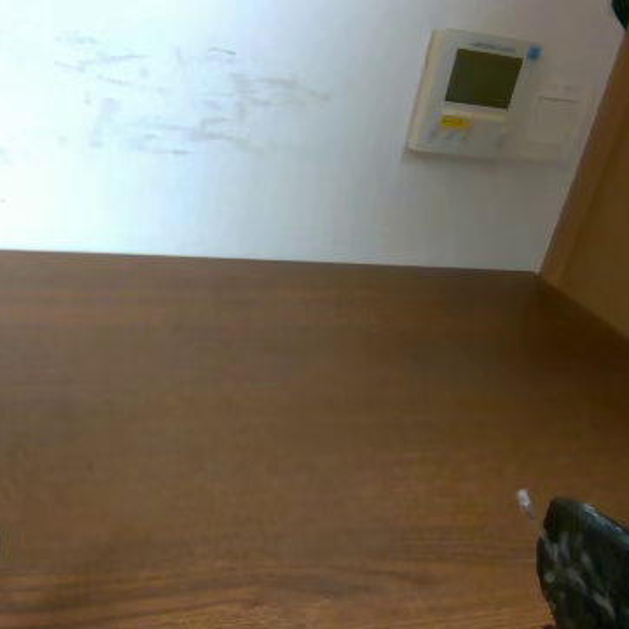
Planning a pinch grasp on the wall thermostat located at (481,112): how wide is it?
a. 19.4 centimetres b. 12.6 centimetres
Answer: b
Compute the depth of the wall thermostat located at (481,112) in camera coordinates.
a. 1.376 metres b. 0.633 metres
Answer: b
